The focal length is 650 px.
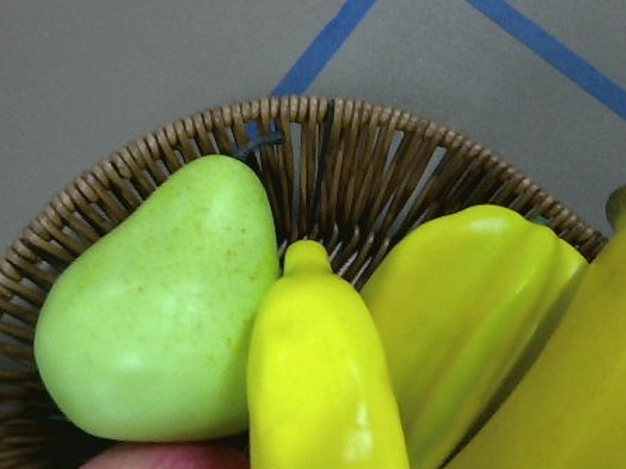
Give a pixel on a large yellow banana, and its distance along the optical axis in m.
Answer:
[594,386], 0.152 m

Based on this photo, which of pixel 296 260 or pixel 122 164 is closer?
pixel 296 260

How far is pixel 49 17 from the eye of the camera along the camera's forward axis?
0.254m

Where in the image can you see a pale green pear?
(152, 313)

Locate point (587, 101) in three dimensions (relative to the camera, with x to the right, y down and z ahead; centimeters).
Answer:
(11.2, -5.4, 26.9)

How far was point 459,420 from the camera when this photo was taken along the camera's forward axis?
178 millimetres

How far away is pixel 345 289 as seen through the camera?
163 mm

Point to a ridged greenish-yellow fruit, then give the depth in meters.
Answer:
[468, 301], 0.186 meters

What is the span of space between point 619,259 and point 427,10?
0.142m

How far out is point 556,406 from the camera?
0.156 meters

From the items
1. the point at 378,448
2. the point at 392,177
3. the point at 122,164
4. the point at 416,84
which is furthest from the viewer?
the point at 416,84

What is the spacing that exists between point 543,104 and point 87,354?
0.201 meters

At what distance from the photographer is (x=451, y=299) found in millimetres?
187

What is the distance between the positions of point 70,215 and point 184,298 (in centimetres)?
6.1

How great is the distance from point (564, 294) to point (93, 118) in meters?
0.182

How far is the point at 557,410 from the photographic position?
0.155 meters

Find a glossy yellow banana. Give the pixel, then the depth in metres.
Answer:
(329,413), 0.140 metres

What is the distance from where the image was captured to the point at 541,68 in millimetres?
269

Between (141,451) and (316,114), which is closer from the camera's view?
(141,451)

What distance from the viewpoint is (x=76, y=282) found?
177mm

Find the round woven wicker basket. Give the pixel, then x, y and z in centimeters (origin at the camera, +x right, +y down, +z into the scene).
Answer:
(397,167), at (3.0, -2.4, 22.9)

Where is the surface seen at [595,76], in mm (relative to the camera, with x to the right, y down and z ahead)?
(116, -65, 270)
